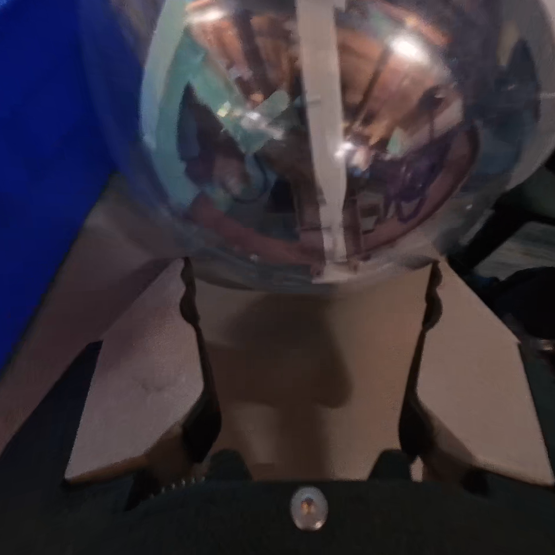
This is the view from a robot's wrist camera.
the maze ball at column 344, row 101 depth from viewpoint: 7 centimeters
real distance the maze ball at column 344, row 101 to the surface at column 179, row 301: 7 centimeters
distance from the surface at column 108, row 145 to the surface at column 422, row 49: 17 centimeters
